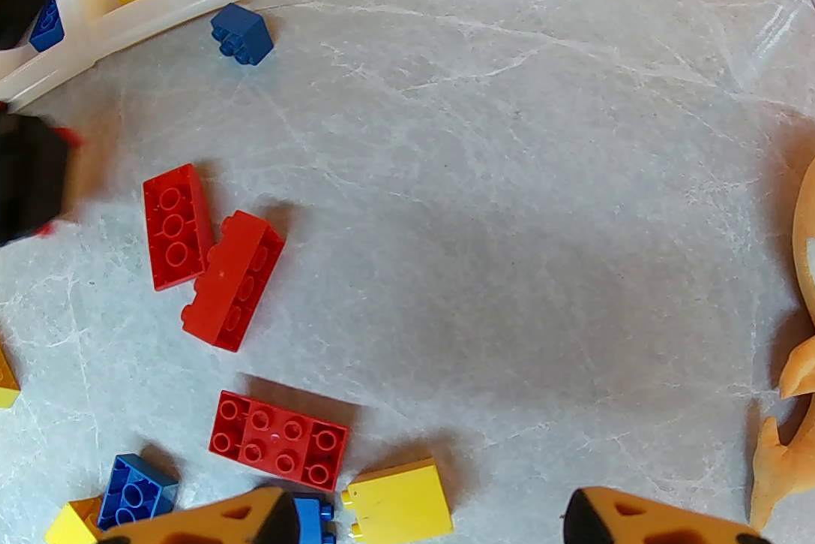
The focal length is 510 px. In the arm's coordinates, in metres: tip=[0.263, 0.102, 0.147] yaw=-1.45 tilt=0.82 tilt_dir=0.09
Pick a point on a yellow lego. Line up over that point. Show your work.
Yellow lego: at (400, 504)
Where the gripper would land: (417, 453)
Gap right in the image ≈ -0.009 m
Gap up in the image ≈ -0.021 m
Image right, in the arm's axes = (cos(yaw), sin(yaw)) = (cos(-1.45), sin(-1.45)) = (0.121, -0.993)
Image up, in the arm's axes = (-sin(yaw), cos(yaw)) = (0.993, 0.121)
Move = gap right × image right + gap up × image up = -0.009 × (0.121, -0.993) + (-0.021) × (0.993, 0.121) = (-0.022, 0.006) m
Target = tip + move = (0.263, 0.102) + (-0.022, 0.006) = (0.241, 0.108) m
Distance to move = √((-0.022)² + 0.006²) = 0.023 m
Lined up already (within 0.02 m)? 0.023 ≥ 0.02, so no
